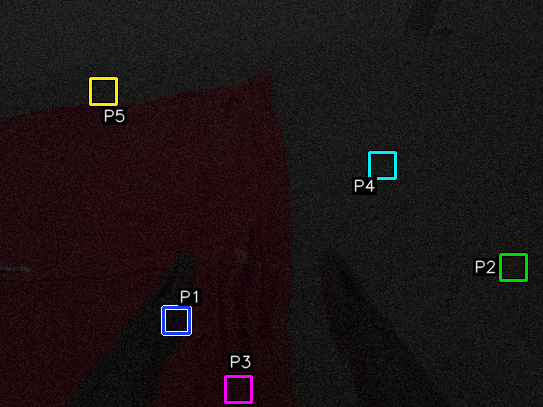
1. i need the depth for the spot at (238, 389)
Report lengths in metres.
0.128 meters
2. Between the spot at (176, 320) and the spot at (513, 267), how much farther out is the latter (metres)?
0.087 meters
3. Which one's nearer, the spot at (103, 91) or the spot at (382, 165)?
the spot at (382, 165)
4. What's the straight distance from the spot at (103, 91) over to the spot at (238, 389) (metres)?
0.277 meters
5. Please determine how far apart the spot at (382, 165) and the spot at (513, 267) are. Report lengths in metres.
0.091 meters
